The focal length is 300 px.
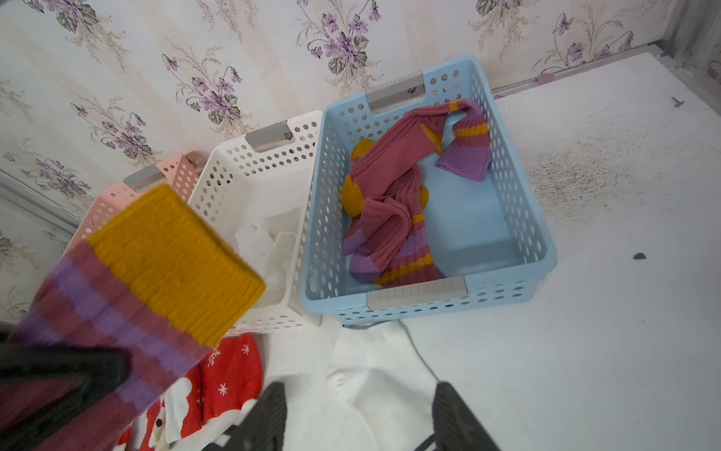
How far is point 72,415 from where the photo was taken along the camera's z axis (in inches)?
4.62

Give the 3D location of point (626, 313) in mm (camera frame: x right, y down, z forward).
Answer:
(222, 69, 250)

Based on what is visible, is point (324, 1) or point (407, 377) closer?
point (407, 377)

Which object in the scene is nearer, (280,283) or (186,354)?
(186,354)

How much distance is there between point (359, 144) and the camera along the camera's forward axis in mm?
453

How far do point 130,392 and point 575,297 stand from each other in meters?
0.33

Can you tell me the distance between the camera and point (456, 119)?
44.0cm

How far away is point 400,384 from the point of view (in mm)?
278

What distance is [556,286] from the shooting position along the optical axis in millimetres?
280

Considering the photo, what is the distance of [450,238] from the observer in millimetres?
343

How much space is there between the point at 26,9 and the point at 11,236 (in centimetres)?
47.2

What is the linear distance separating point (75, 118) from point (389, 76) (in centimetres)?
56.4

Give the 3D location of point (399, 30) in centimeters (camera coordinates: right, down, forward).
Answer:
(5.6, -26.1, 43.0)

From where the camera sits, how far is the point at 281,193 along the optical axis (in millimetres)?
500

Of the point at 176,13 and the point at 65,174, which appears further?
the point at 65,174

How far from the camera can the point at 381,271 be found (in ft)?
1.04

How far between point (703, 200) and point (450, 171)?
232 mm

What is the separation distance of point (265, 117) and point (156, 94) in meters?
0.18

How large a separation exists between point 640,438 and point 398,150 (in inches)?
12.92

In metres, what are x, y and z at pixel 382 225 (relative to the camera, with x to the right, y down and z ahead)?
(0.025, 0.000, 0.335)

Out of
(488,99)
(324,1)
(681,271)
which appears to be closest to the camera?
(681,271)

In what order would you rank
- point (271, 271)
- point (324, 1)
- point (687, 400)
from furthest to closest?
point (324, 1) → point (271, 271) → point (687, 400)

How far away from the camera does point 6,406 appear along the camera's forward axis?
4.37 inches
